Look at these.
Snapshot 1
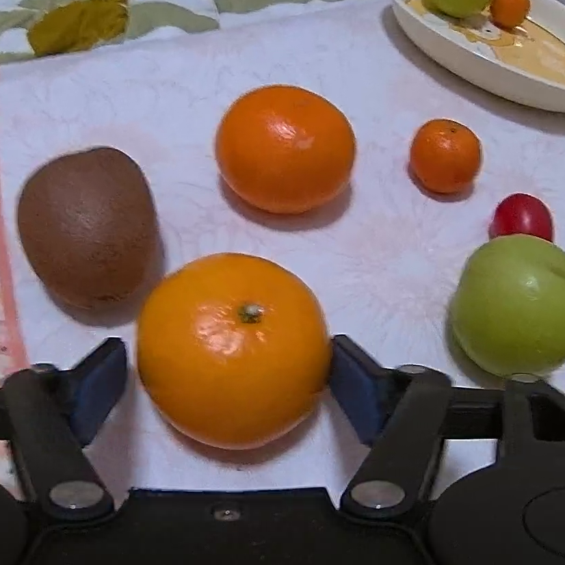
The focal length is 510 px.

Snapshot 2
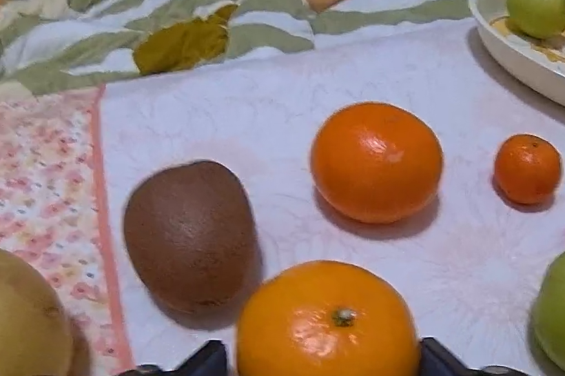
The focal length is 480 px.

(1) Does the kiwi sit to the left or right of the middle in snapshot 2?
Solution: Left.
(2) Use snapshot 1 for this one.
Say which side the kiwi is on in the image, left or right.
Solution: Left.
